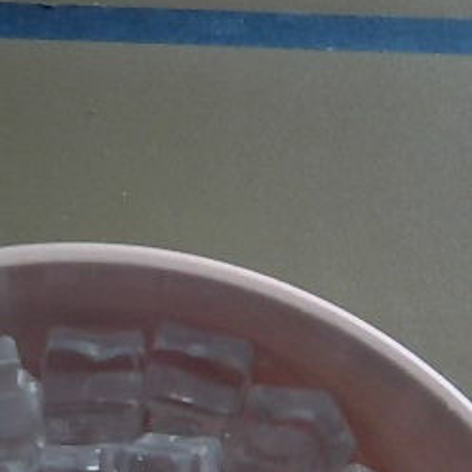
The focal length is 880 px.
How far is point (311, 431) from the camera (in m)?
0.20
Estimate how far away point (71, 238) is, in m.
0.25
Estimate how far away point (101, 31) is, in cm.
25.3
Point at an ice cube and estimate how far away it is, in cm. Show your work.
Position in the image: (198, 370)
Edges: (147, 373), (244, 393)
Size in pixels = sqrt((244 - 147)^2 + (393 - 373)^2) = 99 px
True size ≈ 2.3 cm
Distance from the camera = focal length * true size / size in pixels = 880 * 2.3 / 99 = 20.4 cm
